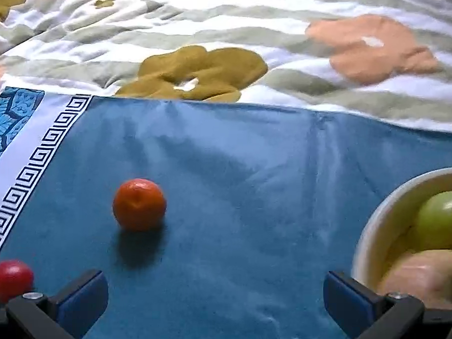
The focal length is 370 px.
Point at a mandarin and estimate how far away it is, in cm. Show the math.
Pixel: (139, 204)
Edges: (112, 205), (166, 205)
Apparent size = 166 - 112 = 54 px
Actual size ≈ 3.7 cm
Depth = focal length * actual size / apparent size = 370 * 3.7 / 54 = 25.4 cm
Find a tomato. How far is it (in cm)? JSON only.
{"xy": [9, 280], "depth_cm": 22.0}
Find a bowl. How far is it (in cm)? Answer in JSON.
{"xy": [383, 224], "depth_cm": 20.8}
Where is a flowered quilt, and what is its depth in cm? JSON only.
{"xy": [258, 24], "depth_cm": 77.1}
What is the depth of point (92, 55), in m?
0.804
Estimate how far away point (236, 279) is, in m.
0.231
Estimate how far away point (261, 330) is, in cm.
20.7
